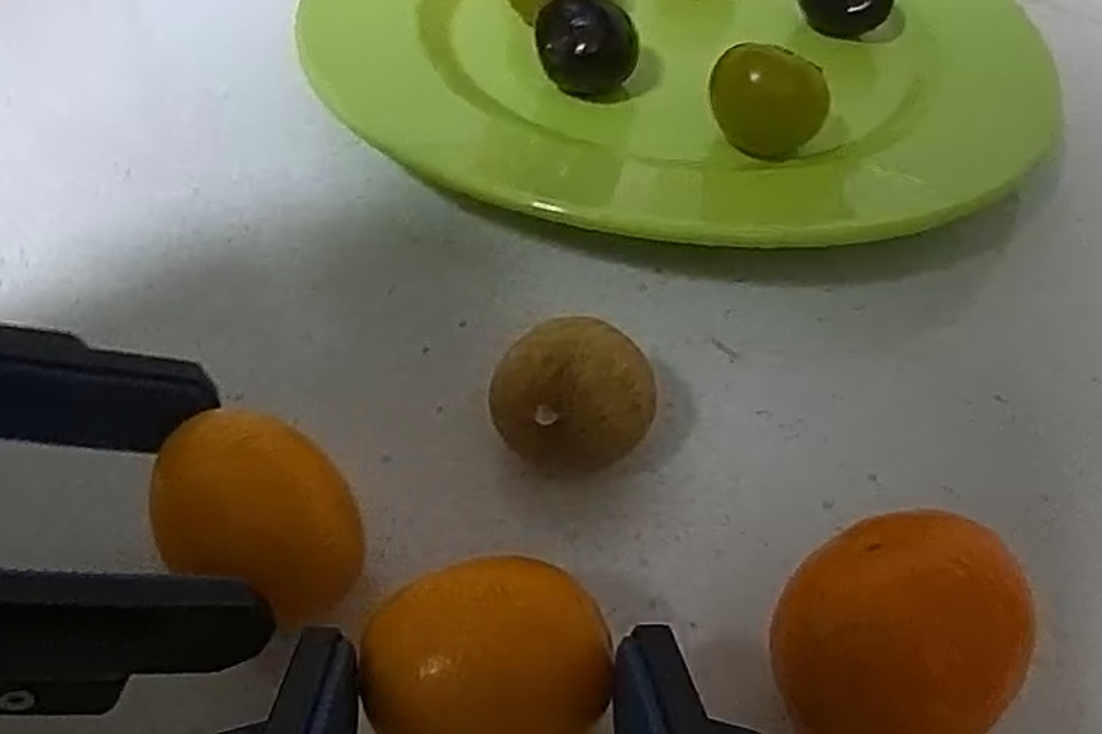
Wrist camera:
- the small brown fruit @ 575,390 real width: 2.7 cm
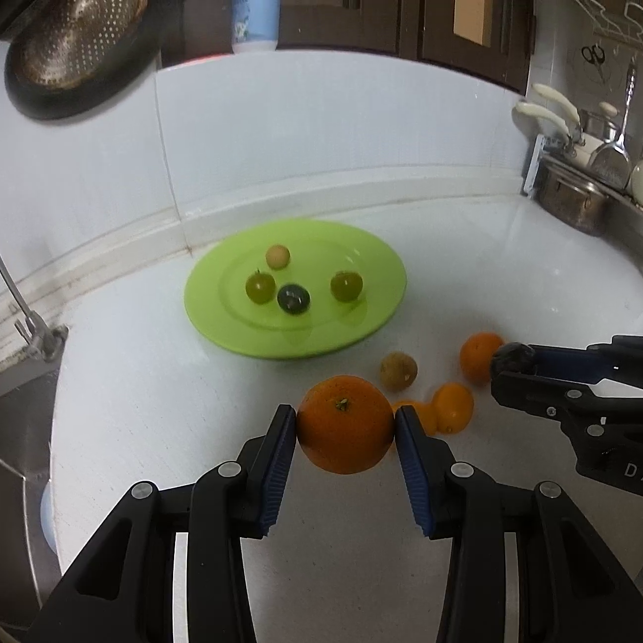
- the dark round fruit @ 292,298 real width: 2.8 cm
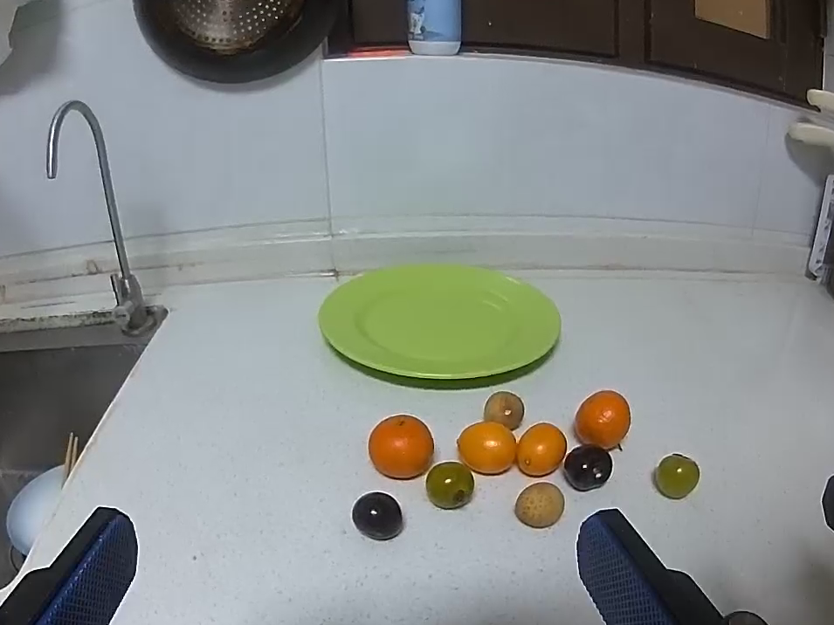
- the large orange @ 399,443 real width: 4.0 cm
